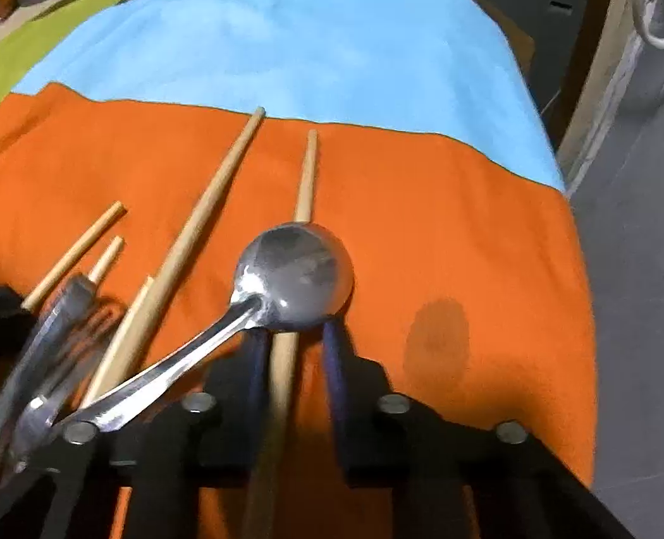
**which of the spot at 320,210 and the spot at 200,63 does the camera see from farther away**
the spot at 200,63

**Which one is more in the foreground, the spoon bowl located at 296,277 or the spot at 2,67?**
the spoon bowl located at 296,277

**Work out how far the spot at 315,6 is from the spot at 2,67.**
11in

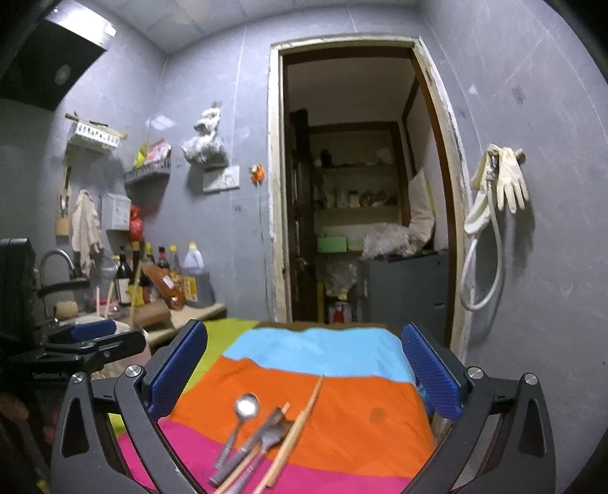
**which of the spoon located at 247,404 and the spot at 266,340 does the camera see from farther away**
the spot at 266,340

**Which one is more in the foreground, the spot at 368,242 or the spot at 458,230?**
the spot at 458,230

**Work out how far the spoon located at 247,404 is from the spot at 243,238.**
27in

